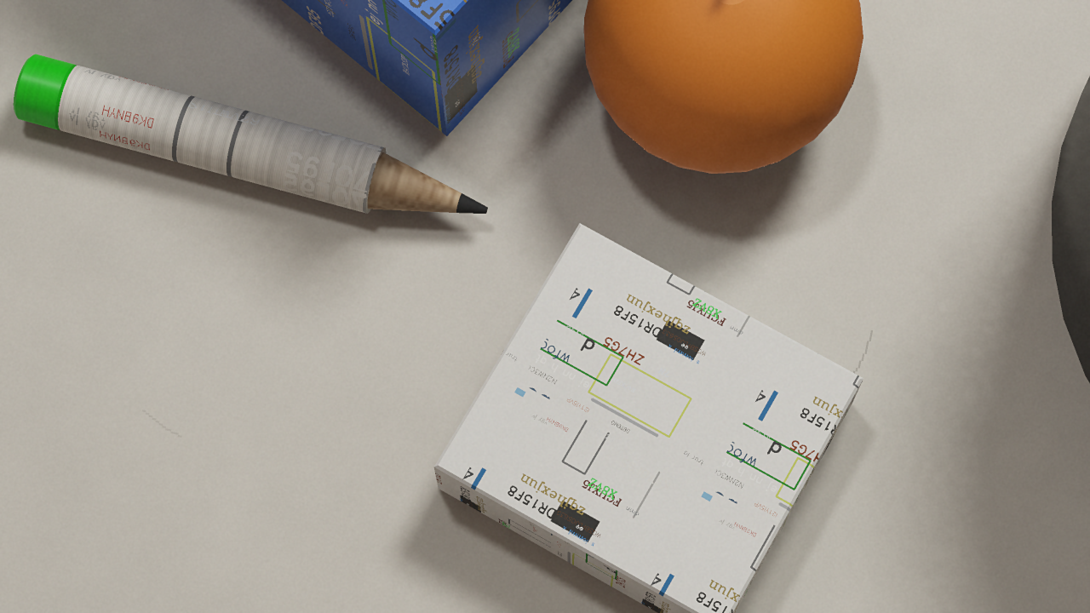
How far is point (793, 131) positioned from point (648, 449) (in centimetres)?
9.2

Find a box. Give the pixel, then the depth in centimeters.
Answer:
(645, 430), 70.9 centimeters

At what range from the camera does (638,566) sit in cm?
69.9

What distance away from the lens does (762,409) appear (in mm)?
710

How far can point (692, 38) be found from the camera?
0.698 metres

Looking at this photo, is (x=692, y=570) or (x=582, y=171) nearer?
(x=692, y=570)

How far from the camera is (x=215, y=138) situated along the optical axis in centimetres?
74.2

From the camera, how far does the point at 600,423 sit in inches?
27.92

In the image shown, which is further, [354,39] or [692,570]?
[354,39]

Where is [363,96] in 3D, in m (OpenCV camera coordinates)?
(-0.051, -0.059, 0.765)

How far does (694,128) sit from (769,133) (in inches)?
0.78

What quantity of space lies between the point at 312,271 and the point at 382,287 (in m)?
0.020

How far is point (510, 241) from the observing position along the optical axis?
2.471 feet

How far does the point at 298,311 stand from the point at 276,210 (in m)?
0.030

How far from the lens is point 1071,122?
751 mm

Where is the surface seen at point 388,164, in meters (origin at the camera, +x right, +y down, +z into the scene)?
(-0.043, -0.039, 0.742)

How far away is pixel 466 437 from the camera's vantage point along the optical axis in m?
0.708
